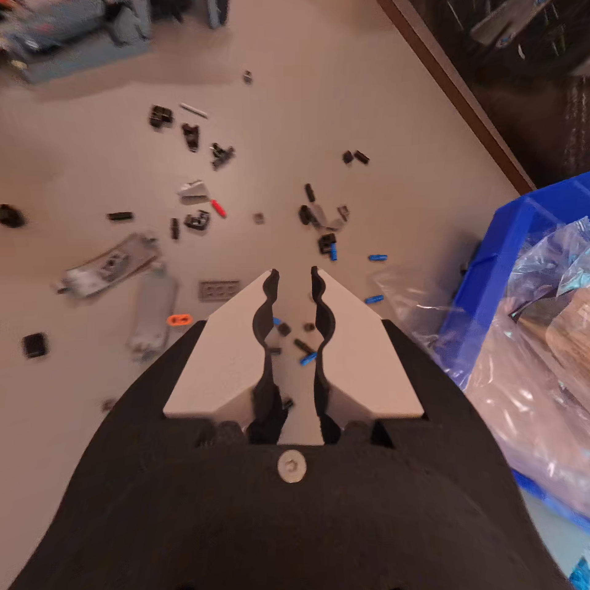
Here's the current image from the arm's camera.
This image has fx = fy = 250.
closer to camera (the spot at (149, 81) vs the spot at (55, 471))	The spot at (55, 471)
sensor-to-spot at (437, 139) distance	0.264 m
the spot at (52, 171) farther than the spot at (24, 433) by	0.029 m
